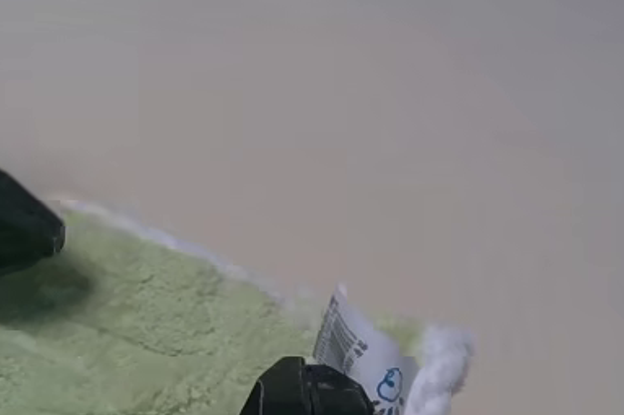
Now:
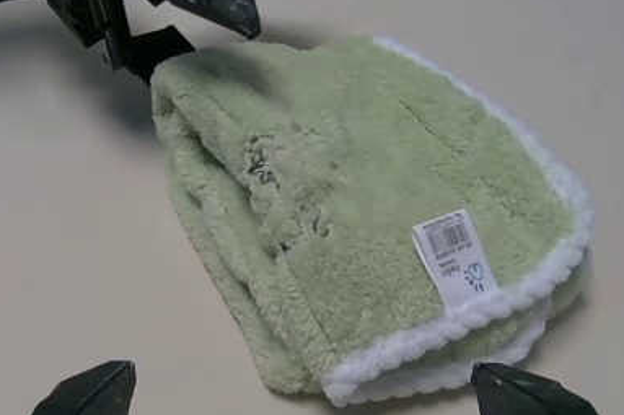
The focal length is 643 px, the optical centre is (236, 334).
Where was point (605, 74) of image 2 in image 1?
[380, 155]
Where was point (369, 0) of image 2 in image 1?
[66, 139]
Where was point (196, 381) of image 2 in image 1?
out of view
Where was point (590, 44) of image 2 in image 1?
[348, 121]
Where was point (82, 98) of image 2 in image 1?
out of view
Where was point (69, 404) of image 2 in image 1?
on the gripper
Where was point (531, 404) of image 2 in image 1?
on the gripper
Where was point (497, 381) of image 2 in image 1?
on the gripper
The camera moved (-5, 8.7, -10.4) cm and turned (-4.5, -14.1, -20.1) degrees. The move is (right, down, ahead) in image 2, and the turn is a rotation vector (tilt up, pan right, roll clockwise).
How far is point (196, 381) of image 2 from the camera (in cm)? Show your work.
Match in image 1: out of view, so can't triangulate
Depth by eye ≈ 22.1 cm
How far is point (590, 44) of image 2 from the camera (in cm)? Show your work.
Match in image 1: (348, 121)
Lens distortion: too large to triangulate
Depth by eye ≈ 38.5 cm
